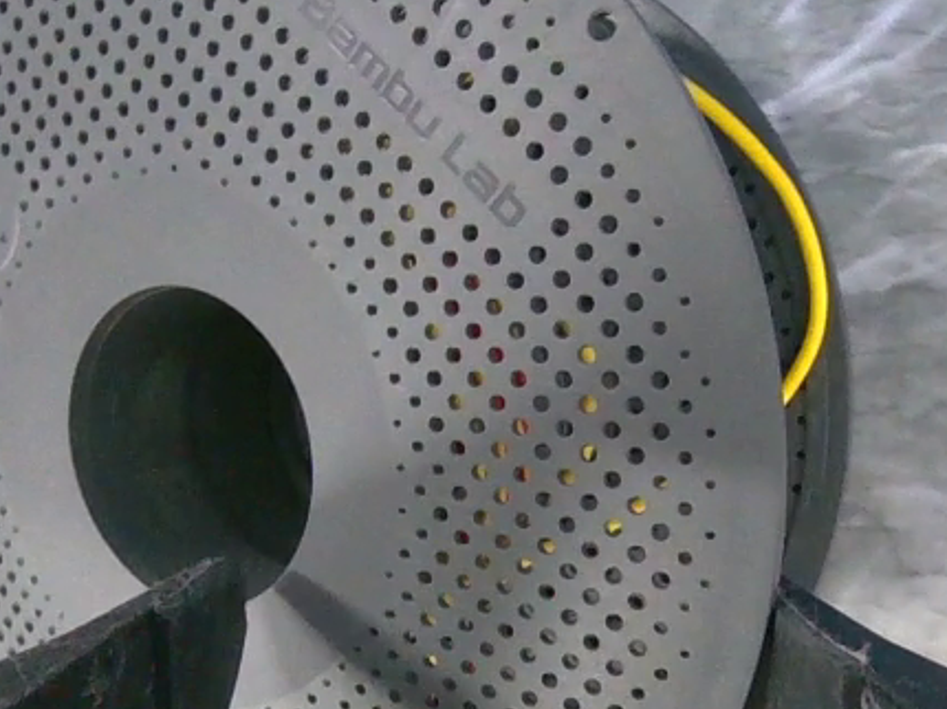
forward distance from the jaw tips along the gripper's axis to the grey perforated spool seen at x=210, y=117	0.05m
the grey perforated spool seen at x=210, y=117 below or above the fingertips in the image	above
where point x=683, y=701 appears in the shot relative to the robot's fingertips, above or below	below
